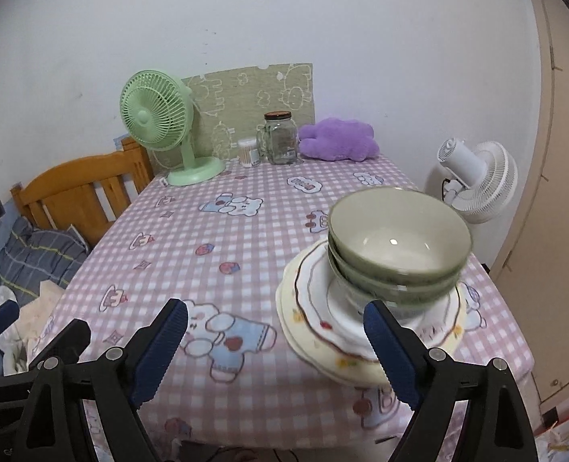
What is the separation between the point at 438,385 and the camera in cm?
5.3

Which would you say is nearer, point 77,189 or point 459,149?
point 459,149

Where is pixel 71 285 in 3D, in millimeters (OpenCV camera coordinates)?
(-388, 97, 319)

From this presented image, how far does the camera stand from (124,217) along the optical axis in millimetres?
498

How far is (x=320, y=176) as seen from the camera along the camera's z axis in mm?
583

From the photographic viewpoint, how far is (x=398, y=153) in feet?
2.463

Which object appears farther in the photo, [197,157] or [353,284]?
[197,157]

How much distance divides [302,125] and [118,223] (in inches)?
22.70

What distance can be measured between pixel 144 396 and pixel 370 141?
0.715m

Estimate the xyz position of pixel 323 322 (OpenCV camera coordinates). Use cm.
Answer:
(3.5, 8.2, 20.9)

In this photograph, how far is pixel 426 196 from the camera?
0.718 ft

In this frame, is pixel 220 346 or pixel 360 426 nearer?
pixel 360 426

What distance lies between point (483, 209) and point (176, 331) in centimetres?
77.0

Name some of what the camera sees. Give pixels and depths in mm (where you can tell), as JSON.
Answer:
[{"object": "purple plush", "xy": [339, 139], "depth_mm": 631}, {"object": "green fan", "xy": [164, 129], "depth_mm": 486}, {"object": "table", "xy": [237, 242], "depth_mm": 394}, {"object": "lidded glass jar", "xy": [280, 139]}]

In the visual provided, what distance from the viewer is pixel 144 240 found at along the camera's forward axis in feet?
1.374

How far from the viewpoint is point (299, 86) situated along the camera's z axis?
633 millimetres

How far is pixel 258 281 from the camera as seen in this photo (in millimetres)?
321

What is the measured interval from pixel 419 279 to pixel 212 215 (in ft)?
1.324
